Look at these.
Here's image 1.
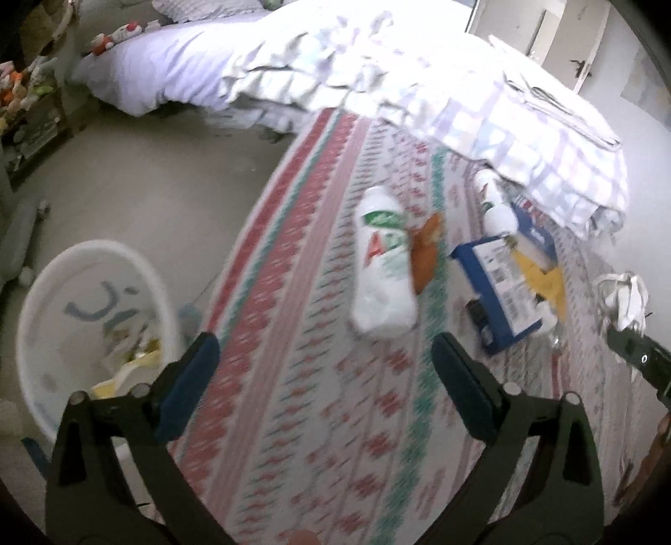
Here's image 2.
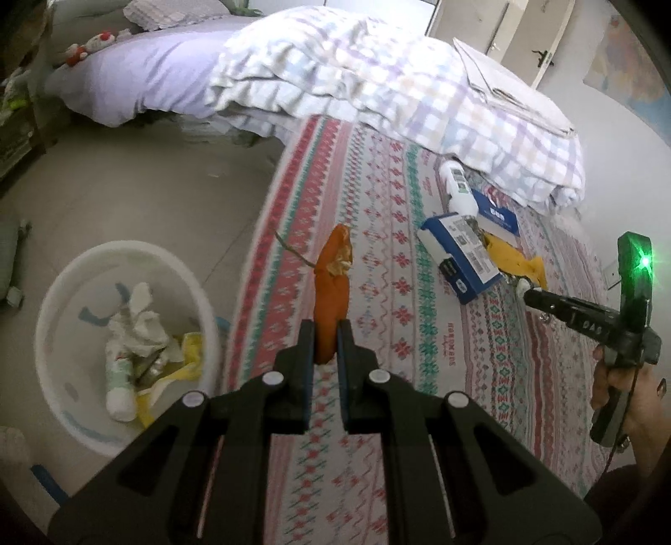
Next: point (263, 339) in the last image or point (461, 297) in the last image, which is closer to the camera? point (263, 339) in the last image
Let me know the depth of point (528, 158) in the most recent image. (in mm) 276
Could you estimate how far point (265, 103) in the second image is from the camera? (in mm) 335
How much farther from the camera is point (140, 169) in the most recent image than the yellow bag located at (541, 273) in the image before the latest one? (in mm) 418
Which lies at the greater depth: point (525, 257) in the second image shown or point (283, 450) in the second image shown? point (525, 257) in the second image shown
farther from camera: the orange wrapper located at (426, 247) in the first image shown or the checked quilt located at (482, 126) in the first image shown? checked quilt
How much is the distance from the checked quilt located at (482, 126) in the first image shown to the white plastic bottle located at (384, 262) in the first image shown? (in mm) 231
